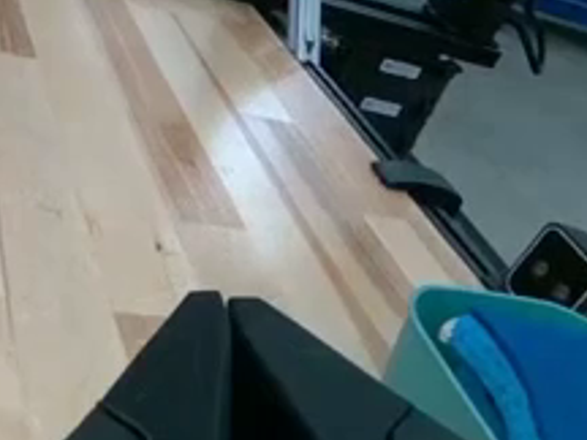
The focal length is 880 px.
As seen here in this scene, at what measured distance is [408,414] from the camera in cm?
7.6

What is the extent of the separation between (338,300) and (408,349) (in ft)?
0.382

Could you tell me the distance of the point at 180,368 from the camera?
0.082 metres

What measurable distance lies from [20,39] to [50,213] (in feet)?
0.633

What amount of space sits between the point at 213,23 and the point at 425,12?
0.949 ft

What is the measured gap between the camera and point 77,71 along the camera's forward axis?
0.531 metres

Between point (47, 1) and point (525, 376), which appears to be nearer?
point (525, 376)

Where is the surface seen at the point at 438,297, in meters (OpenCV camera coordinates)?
(0.053, 0.029, 0.350)

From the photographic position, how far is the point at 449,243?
1.804ft

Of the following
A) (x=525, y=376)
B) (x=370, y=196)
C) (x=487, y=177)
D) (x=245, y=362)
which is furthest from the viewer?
(x=487, y=177)

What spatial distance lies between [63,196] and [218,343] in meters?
0.339

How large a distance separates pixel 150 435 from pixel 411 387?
259 mm

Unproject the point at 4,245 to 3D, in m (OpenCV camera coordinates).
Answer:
(-0.122, 0.011, 0.359)

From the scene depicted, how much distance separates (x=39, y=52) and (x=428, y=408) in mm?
344

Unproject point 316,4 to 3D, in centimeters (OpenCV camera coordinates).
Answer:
(1.7, -18.1, 74.3)

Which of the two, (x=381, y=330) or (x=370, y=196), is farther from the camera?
(x=370, y=196)

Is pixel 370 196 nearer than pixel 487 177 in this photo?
Yes

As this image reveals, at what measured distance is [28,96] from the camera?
476 millimetres

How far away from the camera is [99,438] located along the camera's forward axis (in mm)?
67

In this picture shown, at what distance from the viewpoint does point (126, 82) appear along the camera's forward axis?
54.9cm

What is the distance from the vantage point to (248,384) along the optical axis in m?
0.086

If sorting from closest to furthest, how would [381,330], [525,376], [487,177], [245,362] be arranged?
[245,362] → [525,376] → [381,330] → [487,177]

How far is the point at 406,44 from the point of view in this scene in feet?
2.883
